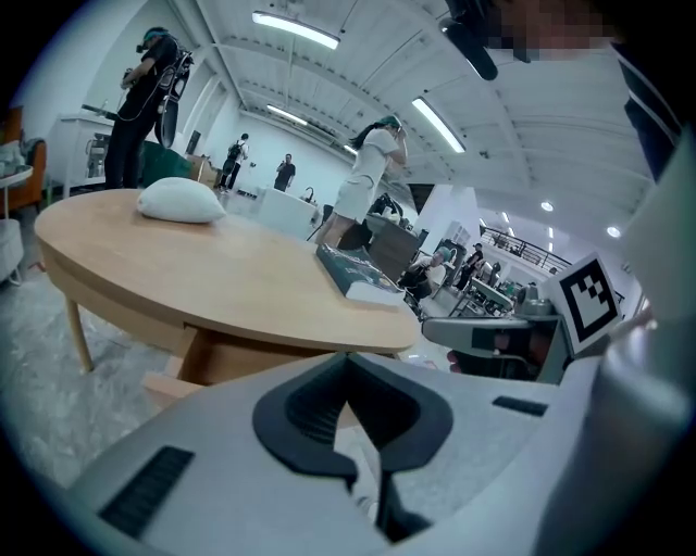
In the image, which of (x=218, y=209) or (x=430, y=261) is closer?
(x=218, y=209)

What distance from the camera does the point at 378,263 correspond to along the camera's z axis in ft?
4.936

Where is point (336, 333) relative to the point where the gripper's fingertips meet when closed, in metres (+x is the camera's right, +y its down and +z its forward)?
(-0.022, 0.032, 0.116)

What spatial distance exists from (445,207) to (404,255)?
2917mm

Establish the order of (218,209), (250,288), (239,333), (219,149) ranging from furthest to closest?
(219,149), (218,209), (250,288), (239,333)

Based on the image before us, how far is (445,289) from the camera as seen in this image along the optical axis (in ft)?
10.188

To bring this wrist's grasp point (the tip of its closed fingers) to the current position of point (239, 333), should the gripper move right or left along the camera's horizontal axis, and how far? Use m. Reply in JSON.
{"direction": "left", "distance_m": 0.126}

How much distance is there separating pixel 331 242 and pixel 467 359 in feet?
4.246

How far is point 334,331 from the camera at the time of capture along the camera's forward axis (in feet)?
0.746

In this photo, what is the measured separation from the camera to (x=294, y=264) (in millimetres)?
376

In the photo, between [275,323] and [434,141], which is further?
[434,141]

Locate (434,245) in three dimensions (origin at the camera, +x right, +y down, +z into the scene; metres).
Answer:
(2.107, -0.687, 3.602)

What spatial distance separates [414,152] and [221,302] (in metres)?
4.541

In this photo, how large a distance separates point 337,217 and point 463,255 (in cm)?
332.9

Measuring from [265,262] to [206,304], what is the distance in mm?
174

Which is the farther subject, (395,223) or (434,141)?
(434,141)

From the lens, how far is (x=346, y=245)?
6.888 ft

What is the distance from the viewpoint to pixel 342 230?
1.339 m

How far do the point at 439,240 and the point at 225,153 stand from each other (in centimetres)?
627.0

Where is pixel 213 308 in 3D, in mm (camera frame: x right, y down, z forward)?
(-150, 39, 154)

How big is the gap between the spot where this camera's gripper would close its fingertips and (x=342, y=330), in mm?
132

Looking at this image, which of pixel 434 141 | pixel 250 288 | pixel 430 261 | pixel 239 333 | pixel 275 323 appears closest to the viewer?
pixel 239 333

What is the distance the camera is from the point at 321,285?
34.3 cm

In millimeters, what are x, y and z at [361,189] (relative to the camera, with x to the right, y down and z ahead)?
(119, -661, 1179)

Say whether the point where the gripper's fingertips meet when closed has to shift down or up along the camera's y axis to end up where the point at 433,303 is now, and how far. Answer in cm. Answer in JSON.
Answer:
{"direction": "down", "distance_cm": 50.3}

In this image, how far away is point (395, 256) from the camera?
1.518 m

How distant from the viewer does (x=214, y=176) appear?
296.0cm
